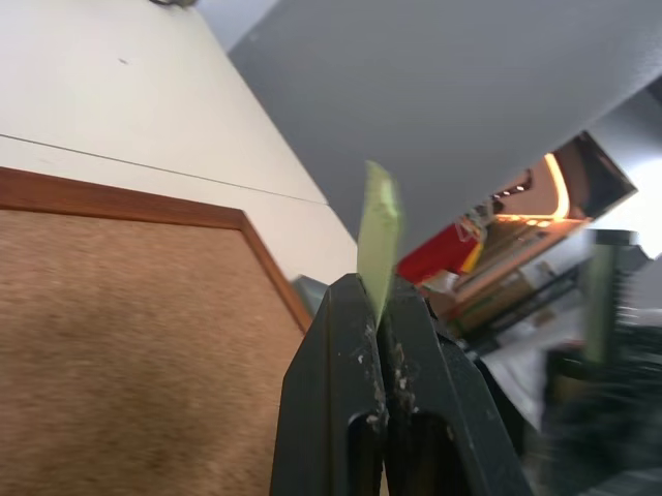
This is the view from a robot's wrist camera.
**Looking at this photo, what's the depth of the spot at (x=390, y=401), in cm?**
About 6.0 centimeters

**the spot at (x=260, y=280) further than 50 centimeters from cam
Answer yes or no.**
No

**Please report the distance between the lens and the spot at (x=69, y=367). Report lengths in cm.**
About 12.1 centimeters

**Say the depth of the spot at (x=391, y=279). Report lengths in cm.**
About 7.5 centimeters

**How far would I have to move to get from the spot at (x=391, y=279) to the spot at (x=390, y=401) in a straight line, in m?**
About 0.023 meters

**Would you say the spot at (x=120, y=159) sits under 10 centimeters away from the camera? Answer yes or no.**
No

